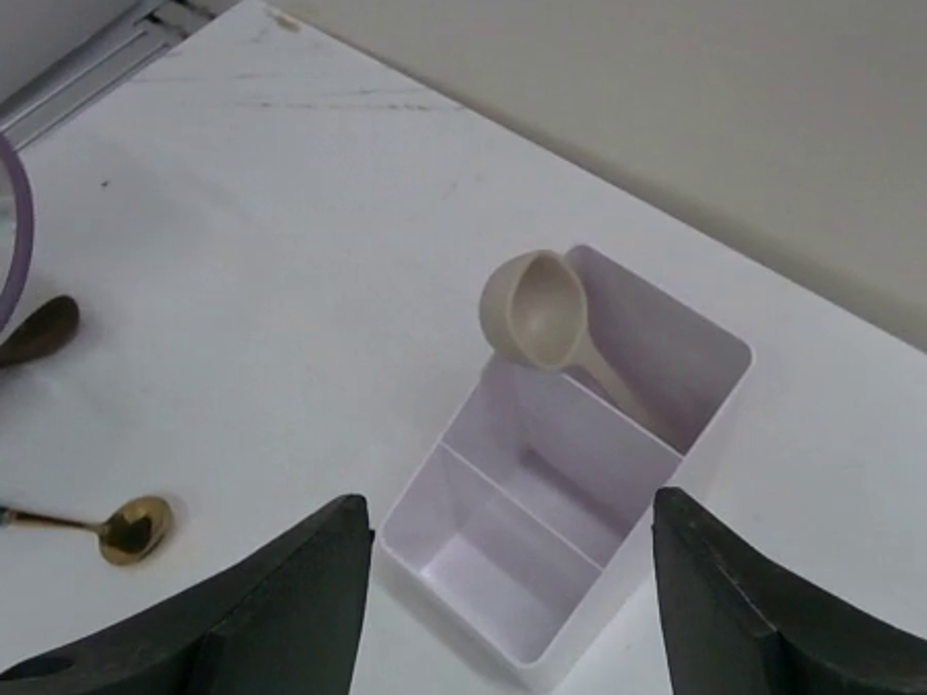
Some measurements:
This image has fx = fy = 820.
Q1. Would panning the wrist camera slightly right bring the gold spoon located at (139,526) nearer the image centre?
A. yes
B. no
A1. B. no

Q2. If you cut the picture in two and binned the half with the gold spoon located at (139,526), which half, left or right, did you bin?
A. left
B. right
A2. A. left

